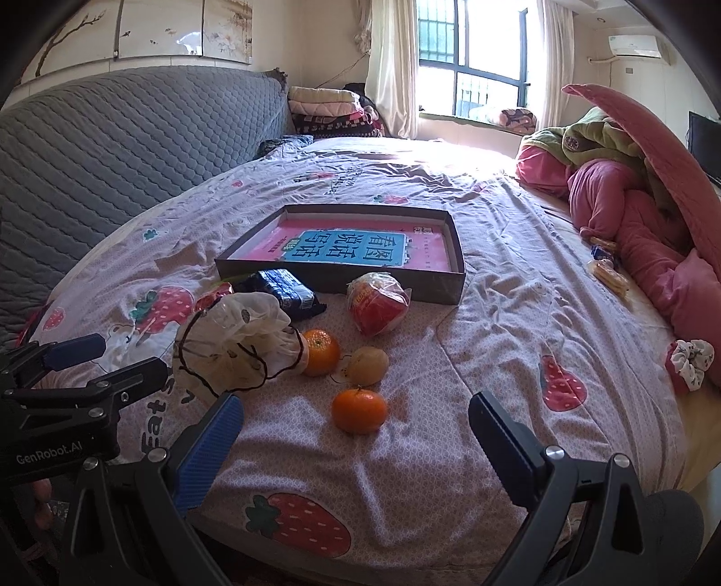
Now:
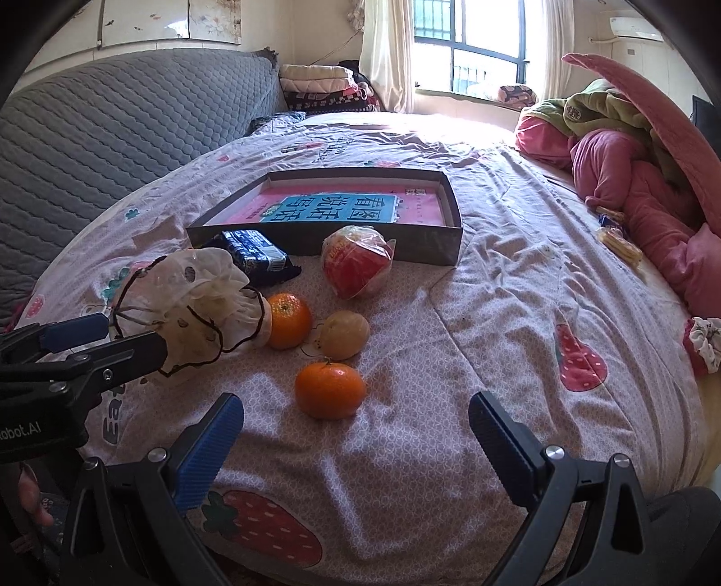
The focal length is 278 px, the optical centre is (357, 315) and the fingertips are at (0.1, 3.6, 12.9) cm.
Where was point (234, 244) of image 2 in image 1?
[270, 283]
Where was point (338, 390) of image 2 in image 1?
[368, 411]
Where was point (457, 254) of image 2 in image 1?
[460, 294]
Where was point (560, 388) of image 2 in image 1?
[543, 409]
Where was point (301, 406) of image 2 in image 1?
[336, 423]
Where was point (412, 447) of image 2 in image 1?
[424, 454]
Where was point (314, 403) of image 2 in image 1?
[348, 421]
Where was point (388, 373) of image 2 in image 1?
[404, 397]
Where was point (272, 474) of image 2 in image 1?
[312, 478]
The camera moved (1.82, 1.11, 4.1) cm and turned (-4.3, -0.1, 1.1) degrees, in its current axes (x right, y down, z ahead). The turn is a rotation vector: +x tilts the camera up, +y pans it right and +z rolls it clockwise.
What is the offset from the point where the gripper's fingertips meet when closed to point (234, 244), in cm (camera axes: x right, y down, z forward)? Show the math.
Match in image 1: (270, 283)
Lens distortion: too large to triangulate
Depth by eye ≈ 19.9 cm
Right of the camera ≈ -9.8 cm
Down from the camera ≈ -5.7 cm
From the fingertips = (right, down, depth) - fingertips = (-9.8, -5.7, 19.9) - (0.1, 3.6, 12.9) = (-9.9, -9.3, 7.0) cm
Between the fingers? no
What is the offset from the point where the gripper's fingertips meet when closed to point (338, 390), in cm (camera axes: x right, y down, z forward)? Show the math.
Match in image 1: (368, 411)
Lens distortion: small
Corrected for the turn = (368, 411) rotated by (4.3, 0.1, -1.1) degrees = (370, 388)
Parallax in x = 370 - 338 = 32 px
Pixels from centre = 370 - 357 = 13 px
Depth = (focal length * move right - pixels from centre * move ahead) / parallax = (278 * 1.82 - 13 * 4.1) / 32 = (505.96 - 53.3) / 32 = 452.66 / 32 = 14.1 cm
Right of the camera = (x - centre x) * depth / focal length = (338 - 357) * 14.1 / 278 = -1.0 cm
Down from the camera = (y - centre y) * depth / focal length = (390 - 315) * 14.1 / 278 = 3.8 cm
From the fingertips = (right, down, depth) - fingertips = (-1.0, 3.8, 14.1) - (0.1, 3.6, 12.9) = (-1.1, 0.2, 1.2) cm
Between the fingers? maybe
